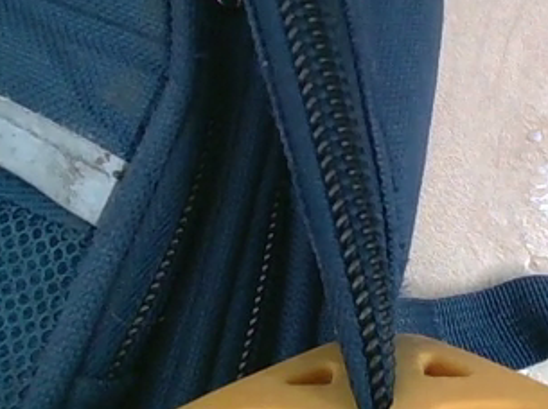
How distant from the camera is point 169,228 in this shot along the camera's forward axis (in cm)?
10.1

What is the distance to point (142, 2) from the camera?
0.099 metres

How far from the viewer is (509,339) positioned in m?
0.189

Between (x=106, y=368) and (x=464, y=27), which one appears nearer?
(x=106, y=368)

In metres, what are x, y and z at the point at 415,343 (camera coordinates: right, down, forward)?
(0.018, 0.017, 0.087)

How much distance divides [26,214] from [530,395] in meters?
0.067

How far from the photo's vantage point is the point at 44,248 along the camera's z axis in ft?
0.319

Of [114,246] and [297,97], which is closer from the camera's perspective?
[297,97]

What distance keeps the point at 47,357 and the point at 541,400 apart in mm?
60

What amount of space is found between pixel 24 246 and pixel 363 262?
1.89 inches

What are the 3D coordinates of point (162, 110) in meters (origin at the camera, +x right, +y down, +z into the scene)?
(-0.015, -0.013, 0.097)

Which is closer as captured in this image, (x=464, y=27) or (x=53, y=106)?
(x=53, y=106)

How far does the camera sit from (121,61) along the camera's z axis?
0.098 m

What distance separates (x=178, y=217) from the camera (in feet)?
0.334

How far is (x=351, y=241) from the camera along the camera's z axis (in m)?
0.072

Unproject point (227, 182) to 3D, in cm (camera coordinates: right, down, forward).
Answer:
(-0.7, -0.4, 11.2)

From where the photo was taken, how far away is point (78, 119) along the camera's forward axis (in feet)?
0.320

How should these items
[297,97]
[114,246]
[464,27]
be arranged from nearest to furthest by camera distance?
[297,97] → [114,246] → [464,27]

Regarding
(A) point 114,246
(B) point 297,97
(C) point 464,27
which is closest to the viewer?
(B) point 297,97

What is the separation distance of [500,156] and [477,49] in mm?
37

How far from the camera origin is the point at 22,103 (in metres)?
0.100

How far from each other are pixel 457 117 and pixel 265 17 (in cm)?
15.0
